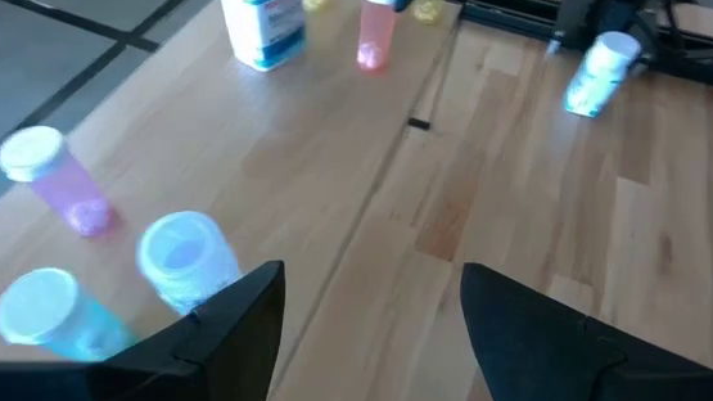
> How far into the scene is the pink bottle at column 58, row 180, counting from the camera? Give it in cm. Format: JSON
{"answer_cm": 18.5}
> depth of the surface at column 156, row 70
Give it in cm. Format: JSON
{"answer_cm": 29.7}
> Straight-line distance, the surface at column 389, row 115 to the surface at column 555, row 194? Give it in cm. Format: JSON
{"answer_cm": 24.2}
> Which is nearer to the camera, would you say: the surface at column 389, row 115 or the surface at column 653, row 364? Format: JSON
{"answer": "surface at column 653, row 364"}
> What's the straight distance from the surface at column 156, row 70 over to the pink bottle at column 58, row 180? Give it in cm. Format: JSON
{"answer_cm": 14.1}
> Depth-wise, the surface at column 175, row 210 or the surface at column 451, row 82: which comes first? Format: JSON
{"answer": "surface at column 175, row 210"}
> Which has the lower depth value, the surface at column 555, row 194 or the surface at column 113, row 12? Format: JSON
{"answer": "surface at column 555, row 194"}
